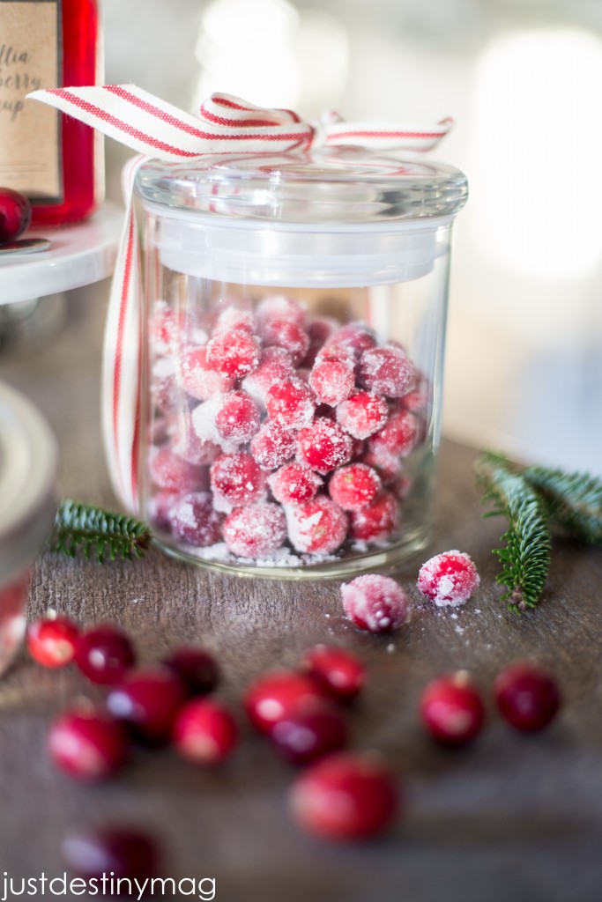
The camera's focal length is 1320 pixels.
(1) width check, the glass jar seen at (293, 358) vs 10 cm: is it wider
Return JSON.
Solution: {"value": false}
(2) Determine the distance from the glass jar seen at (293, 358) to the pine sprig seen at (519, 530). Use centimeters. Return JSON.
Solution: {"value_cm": 7.9}
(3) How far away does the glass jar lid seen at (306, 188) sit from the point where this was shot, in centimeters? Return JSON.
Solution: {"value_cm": 33.8}
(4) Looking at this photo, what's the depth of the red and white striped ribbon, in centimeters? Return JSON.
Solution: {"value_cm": 35.4}
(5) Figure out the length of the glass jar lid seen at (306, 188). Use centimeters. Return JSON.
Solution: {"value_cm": 8.7}
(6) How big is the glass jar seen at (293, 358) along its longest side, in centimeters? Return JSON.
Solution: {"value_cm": 11.5}
